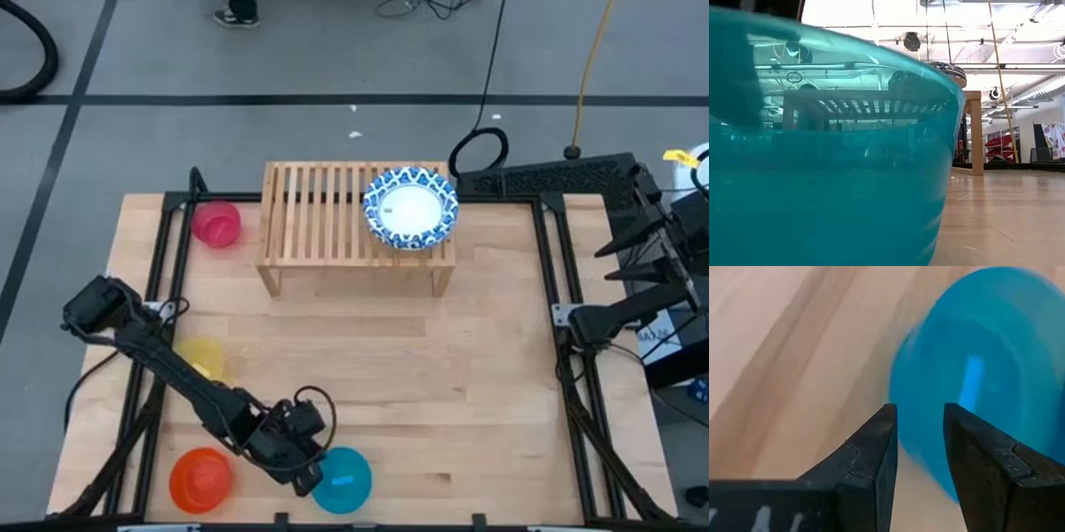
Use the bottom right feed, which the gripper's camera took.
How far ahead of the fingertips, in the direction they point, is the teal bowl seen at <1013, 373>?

Approx. 7.9 centimeters.

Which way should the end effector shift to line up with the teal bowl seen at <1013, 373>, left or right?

The answer is right.

